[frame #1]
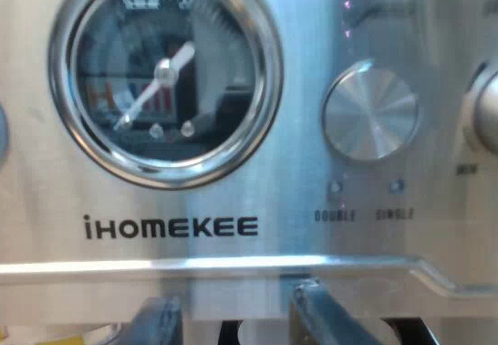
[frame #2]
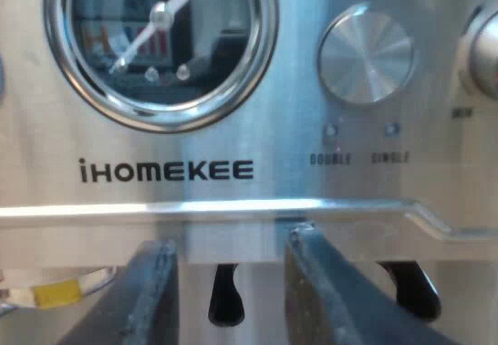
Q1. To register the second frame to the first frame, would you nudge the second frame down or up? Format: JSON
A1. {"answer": "down"}

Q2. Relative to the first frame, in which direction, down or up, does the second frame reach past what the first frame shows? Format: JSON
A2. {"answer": "down"}

